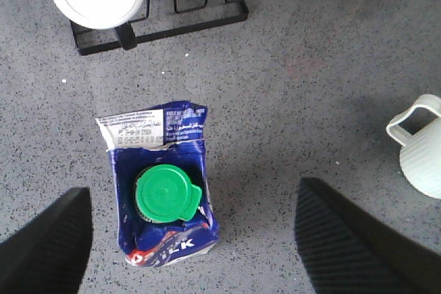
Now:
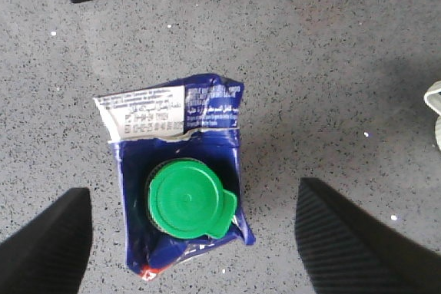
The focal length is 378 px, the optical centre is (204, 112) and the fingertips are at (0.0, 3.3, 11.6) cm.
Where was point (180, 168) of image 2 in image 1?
[159, 169]
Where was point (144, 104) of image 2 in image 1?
[132, 122]
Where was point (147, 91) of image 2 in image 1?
[135, 113]
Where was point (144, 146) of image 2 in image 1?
[132, 153]
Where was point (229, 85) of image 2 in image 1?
[196, 108]
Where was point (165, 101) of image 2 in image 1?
[148, 120]
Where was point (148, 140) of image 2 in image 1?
[136, 148]
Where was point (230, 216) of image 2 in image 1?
[197, 204]
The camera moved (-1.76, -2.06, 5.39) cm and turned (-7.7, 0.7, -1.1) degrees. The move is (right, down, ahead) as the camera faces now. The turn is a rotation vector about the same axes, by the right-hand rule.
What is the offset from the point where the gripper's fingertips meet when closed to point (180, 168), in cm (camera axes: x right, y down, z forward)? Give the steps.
Match in image 1: (159, 169)
Lens distortion: small
With the camera's turn undone = (159, 169) rotated by (7.7, -0.7, 1.1) degrees = (154, 117)
Shift in y = 117 - 168 = -51 px
Pixels from centre = 117 - 112 = 5 px
Depth = (focal length * move down - pixels from centre * move ahead) / shift = (378 * (-2.06) - 5 * 5.39) / (-51) = (-778.68 - 26.95) / (-51) = -805.63 / (-51) = 15.8 cm
Right of the camera = (x - centre x) * depth / focal length = (180 - 204) * 15.8 / 378 = -1.0 cm
Down from the camera = (y - centre y) * depth / focal length = (168 - 112) * 15.8 / 378 = 2.3 cm
Offset = (right, down, depth) - fingertips = (-1.0, 2.3, 15.8) - (0.0, 3.3, 11.6) = (-1.0, -1.0, 4.2) cm
Between the fingers? no
